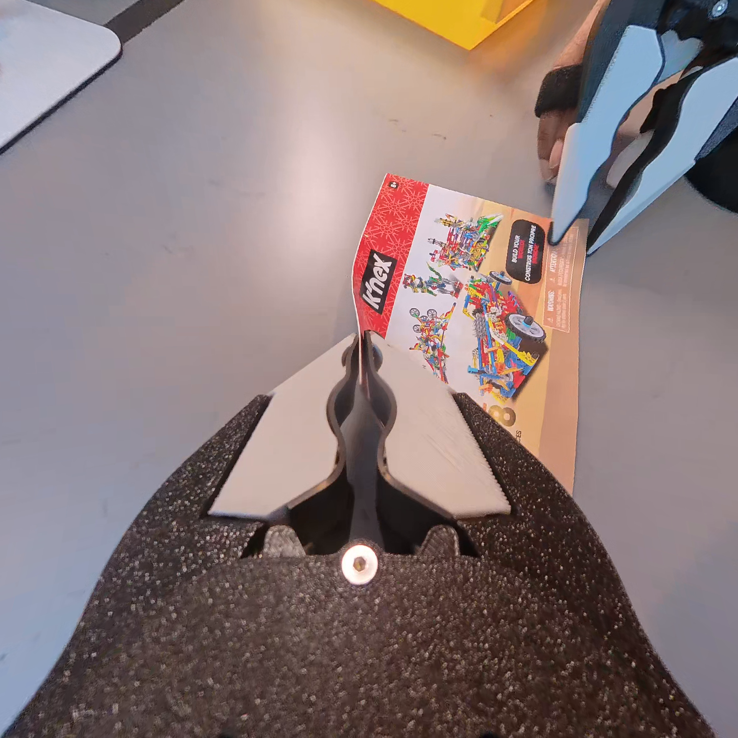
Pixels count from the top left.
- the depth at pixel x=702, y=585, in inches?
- 5.8 in, roughly.
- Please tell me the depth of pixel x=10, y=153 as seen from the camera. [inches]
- It's 8.0 in away.
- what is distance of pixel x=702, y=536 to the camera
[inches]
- Roughly 6.1 in from the viewpoint.
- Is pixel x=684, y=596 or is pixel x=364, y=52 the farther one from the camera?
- Farther: pixel x=364, y=52
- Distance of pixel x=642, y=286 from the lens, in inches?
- I'd say 8.2 in.
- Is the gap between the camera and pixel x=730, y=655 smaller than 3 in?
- No.
